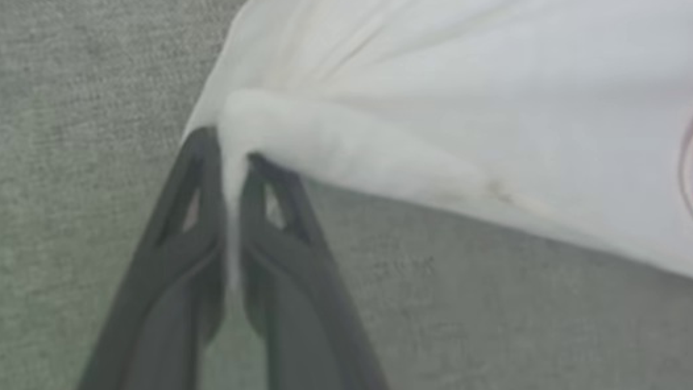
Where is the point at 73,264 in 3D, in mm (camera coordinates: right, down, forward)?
(-52, 14, 121)

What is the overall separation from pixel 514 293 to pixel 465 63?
49 millimetres

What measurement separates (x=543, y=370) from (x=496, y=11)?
0.248ft

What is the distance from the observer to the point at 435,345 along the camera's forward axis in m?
0.138

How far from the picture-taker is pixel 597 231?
0.485ft

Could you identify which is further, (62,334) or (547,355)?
(547,355)

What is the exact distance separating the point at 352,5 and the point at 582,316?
0.081 m

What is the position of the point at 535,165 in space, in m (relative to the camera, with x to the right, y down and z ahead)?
(0.040, -0.007, 0.144)

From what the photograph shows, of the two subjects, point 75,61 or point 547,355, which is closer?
point 75,61

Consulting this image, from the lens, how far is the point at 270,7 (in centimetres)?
12.6

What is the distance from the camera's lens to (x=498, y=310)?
0.142 meters

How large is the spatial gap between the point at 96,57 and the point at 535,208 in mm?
97

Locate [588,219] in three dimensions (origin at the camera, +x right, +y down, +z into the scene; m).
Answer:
(0.051, 0.005, 0.147)

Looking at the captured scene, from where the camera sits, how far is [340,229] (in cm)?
13.4

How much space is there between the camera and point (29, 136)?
11.9cm

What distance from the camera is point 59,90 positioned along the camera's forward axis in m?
0.121

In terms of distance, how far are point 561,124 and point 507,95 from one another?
14 millimetres

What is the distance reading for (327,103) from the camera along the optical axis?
12.7 cm

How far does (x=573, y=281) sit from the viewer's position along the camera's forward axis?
14.6cm
